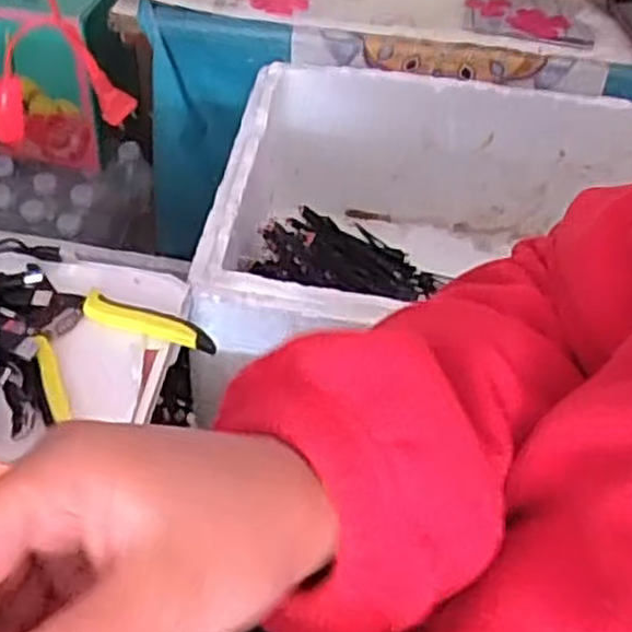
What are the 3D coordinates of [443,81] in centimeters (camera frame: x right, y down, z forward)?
(12.8, -23.6, 82.3)

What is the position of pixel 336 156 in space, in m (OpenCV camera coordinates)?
(0.022, -0.177, 0.912)

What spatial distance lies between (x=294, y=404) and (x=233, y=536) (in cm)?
5.2

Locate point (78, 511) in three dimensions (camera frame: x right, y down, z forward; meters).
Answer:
(-0.065, 0.053, 0.235)

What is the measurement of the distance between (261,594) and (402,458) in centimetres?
5.8

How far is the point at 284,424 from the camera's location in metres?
0.281

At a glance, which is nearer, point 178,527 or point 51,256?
point 178,527

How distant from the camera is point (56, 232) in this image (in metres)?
1.063

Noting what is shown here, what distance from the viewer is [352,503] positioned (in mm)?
268

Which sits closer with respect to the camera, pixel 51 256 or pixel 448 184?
pixel 51 256

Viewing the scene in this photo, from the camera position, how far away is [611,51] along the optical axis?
0.830 meters

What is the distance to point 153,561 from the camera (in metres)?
0.233

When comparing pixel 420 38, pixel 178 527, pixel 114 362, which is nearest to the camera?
pixel 178 527

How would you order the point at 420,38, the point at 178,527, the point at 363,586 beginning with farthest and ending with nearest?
1. the point at 420,38
2. the point at 363,586
3. the point at 178,527

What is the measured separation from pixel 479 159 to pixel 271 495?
0.696 meters

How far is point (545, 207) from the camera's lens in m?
0.917

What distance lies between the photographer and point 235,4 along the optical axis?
85.5cm

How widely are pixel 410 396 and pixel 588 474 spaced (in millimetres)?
59

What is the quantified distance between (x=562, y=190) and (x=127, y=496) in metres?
0.731

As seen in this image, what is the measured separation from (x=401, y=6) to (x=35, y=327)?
0.570 meters

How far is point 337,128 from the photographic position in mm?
885

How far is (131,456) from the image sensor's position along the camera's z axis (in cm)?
24.7

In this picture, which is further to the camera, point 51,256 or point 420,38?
point 420,38
